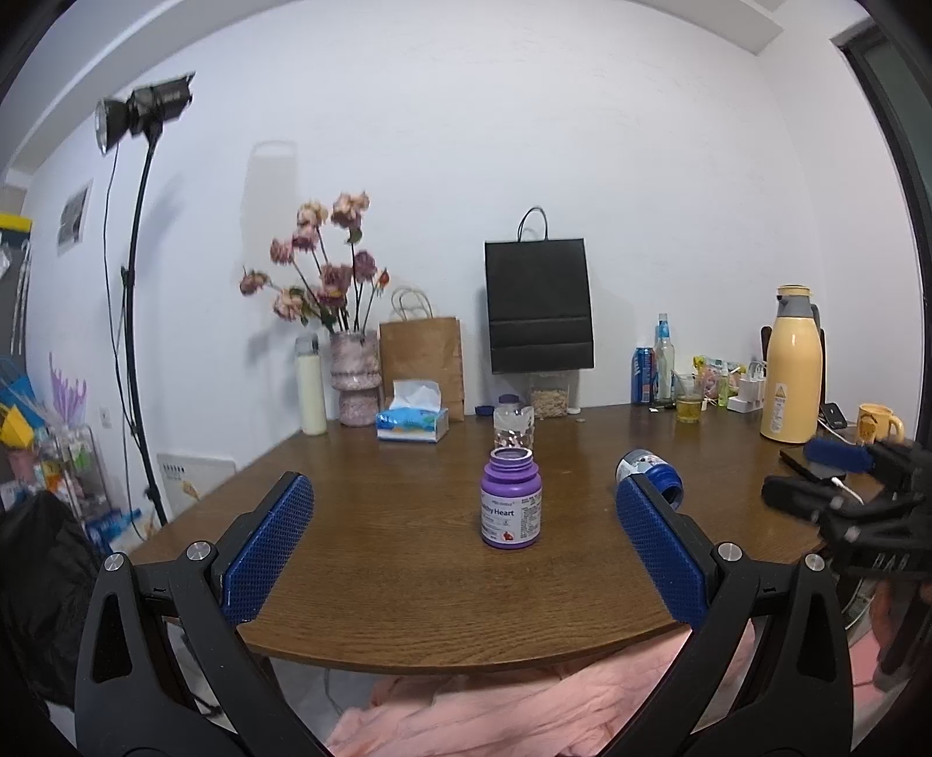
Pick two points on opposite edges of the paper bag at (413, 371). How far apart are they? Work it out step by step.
Real span ≈ 20.8 cm
Edge pixels: (382, 373), (462, 368)
Span in the image = √((462 − 382)² + (373 − 368)²) = 80 px
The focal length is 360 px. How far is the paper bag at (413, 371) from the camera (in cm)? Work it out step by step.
Depth = focal length × real span / span in the image = 360 × 20.8 / 80 = 93.6 cm
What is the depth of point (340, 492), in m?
0.485
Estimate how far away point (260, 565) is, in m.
0.071
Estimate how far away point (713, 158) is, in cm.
91.5
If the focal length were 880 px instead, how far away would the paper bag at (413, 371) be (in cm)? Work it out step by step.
Depth = focal length × real span / span in the image = 880 × 20.8 / 80 = 228.8 cm
